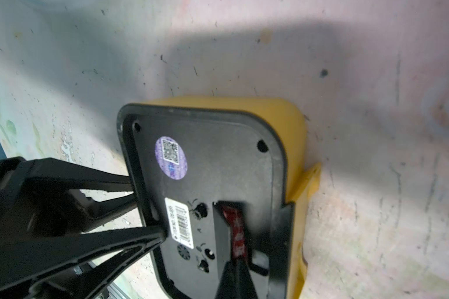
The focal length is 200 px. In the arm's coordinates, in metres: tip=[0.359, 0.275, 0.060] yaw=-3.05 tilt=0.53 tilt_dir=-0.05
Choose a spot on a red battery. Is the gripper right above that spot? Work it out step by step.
Red battery: pixel (234, 233)
Spot straight below the gripper: (267, 212)
Error right in the image ≈ 0.000 m
Error up in the image ≈ 0.018 m (measured in the arm's xy plane; from this camera angle, the point appears below the landing spot)
Image right, in the arm's axes = (cos(yaw), sin(yaw)) = (cos(-3.05), sin(-3.05)) = (-0.996, -0.091)
Image up, in the arm's axes = (-sin(yaw), cos(yaw)) = (0.091, -0.996)
Move = error right × image right + error up × image up = 0.000 × (-0.996, -0.091) + 0.018 × (0.091, -0.996) = (0.002, -0.018) m
Target = tip + move = (0.359, 0.275) + (0.002, -0.018) = (0.361, 0.257) m
Length of the move = √(0.002² + (-0.018)²) = 0.018 m
Lined up (within 0.02 m)? 0.018 < 0.02, so yes
